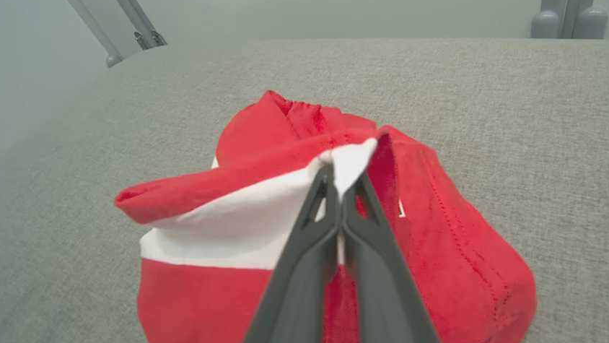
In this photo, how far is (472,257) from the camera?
0.133 meters

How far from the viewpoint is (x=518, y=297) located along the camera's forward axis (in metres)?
0.128

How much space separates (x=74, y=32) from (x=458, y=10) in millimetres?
866

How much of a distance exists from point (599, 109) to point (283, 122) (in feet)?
0.666

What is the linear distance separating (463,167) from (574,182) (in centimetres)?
5.8

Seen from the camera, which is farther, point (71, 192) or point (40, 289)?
point (71, 192)

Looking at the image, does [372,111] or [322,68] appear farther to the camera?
[322,68]

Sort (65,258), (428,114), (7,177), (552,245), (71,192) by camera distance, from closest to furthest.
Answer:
1. (552,245)
2. (428,114)
3. (65,258)
4. (71,192)
5. (7,177)

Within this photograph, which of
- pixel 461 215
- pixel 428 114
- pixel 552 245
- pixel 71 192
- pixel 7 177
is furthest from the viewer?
pixel 7 177

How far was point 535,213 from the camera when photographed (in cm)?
17.9

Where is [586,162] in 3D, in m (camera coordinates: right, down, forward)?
(0.159, -0.004, 0.188)

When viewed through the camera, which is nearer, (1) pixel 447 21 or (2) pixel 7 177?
(2) pixel 7 177

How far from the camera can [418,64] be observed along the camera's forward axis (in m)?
0.308

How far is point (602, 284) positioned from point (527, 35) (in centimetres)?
54.5

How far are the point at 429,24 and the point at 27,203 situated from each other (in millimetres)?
637

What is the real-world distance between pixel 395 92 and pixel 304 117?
0.096 meters

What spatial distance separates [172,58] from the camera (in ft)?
1.638

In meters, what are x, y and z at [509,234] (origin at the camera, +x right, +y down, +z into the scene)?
(0.105, 0.032, 0.176)

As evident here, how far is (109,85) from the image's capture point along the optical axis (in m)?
0.494

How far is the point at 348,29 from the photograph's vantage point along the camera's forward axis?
2.334ft

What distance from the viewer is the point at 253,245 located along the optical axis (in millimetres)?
150

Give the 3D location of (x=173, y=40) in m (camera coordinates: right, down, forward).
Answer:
(-0.370, -0.373, 1.004)

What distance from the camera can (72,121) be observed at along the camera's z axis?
1.472 feet
